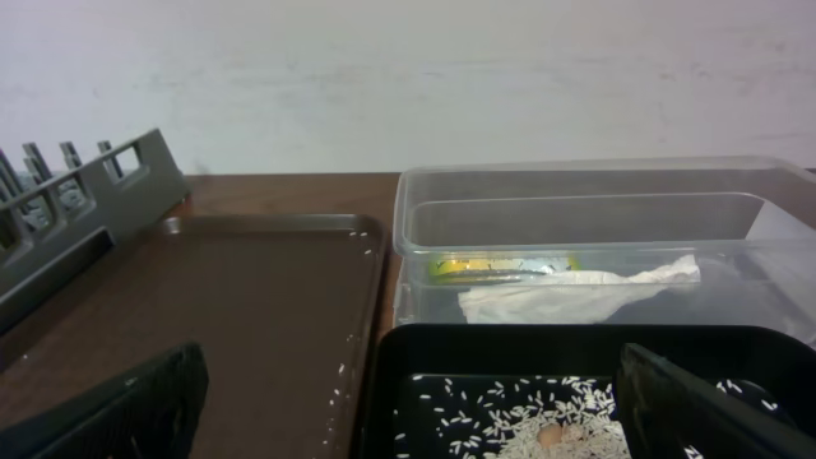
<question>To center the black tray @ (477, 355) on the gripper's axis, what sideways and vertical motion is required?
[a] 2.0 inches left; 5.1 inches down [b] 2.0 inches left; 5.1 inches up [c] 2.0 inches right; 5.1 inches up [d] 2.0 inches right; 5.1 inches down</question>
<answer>d</answer>
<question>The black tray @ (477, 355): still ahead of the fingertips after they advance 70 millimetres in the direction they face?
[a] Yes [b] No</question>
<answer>a</answer>
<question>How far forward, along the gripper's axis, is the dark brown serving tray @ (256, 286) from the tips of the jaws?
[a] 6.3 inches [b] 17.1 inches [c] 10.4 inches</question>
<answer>c</answer>
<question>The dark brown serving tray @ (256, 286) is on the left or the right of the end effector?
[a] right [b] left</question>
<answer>b</answer>
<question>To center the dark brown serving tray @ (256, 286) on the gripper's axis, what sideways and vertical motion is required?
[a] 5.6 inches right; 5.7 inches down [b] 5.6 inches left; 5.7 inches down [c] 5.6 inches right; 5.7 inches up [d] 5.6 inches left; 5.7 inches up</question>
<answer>b</answer>
